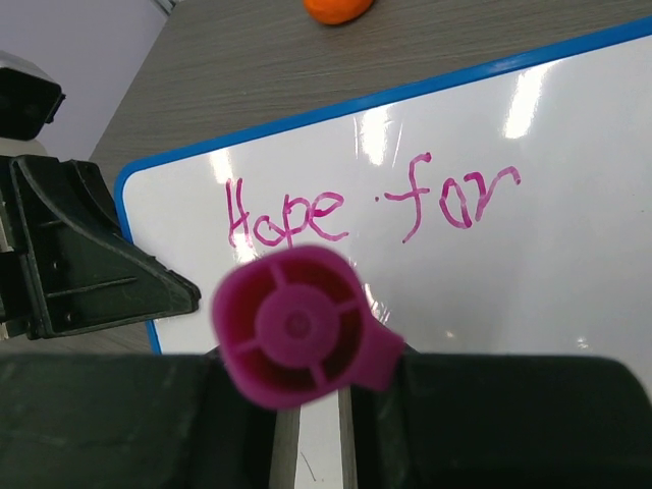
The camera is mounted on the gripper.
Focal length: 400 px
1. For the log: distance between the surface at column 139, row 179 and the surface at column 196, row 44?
roughly 0.454 m
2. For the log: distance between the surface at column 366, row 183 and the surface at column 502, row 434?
roughly 0.154 m
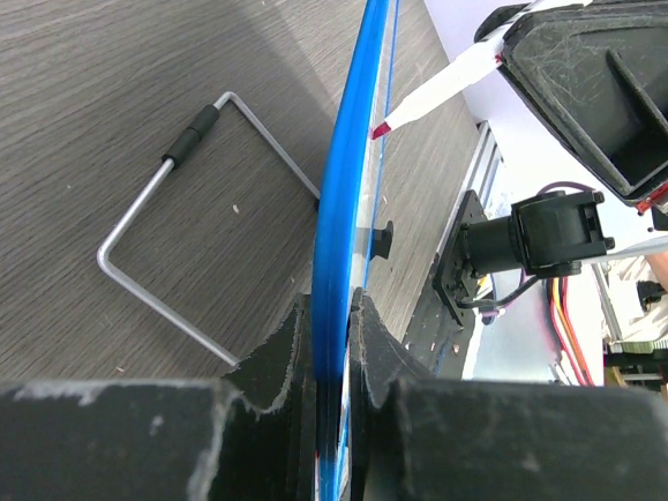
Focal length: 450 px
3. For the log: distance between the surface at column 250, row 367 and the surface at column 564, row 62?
roughly 0.135 m
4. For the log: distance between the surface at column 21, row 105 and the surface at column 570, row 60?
roughly 0.212 m
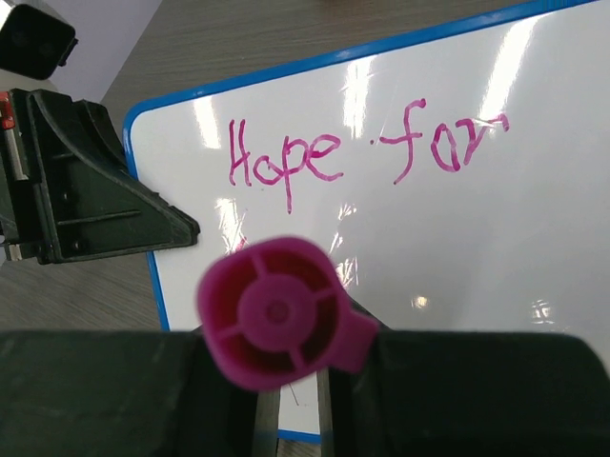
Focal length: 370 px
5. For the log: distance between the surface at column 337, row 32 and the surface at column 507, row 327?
roughly 0.356 m
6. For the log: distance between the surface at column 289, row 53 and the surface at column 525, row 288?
roughly 0.368 m
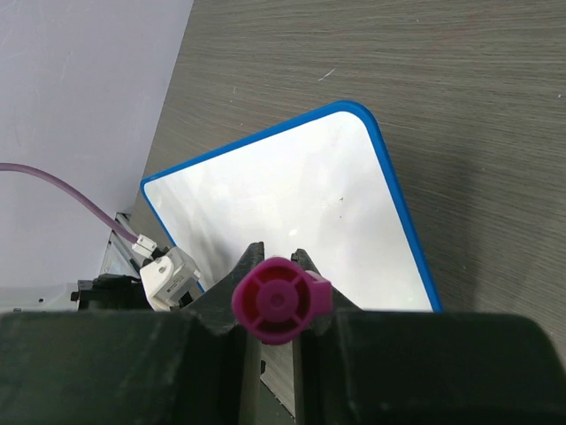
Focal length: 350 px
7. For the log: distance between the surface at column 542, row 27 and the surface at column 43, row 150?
roughly 0.777 m
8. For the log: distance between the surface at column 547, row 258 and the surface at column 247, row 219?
roughly 0.232 m
